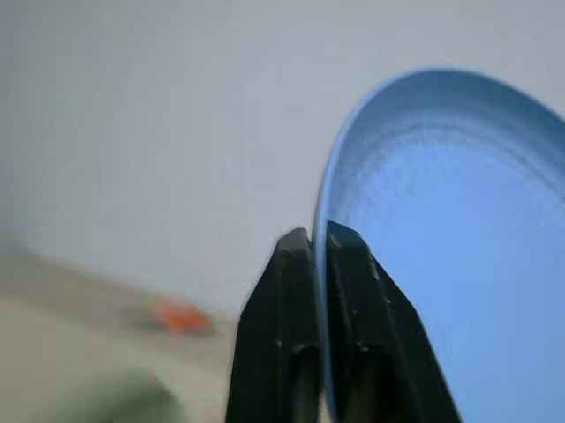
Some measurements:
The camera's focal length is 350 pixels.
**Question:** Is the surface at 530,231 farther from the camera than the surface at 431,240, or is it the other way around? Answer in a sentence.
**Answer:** Of the pair the surface at 530,231 and the surface at 431,240, the one farther out is the surface at 530,231.

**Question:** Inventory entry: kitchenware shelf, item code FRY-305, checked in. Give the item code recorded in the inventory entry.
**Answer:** The item code recorded is FRY-305.

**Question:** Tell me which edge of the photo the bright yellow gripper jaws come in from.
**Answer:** The gripper jaws are black, not bright yellow, and they come in from the bottom edge.

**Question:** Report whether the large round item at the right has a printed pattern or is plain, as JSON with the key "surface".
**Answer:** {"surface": "plain"}

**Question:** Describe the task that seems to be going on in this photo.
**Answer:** The gripper seems to be picking up or moving a blue plate, with its rim between the jaws.

